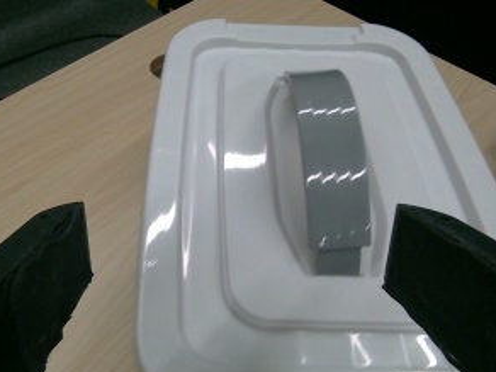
true width of the flat grey handle: 2.7 centimeters.
the flat grey handle span: 9.6 centimeters.
the flat grey handle camera depth: 15.8 centimeters.
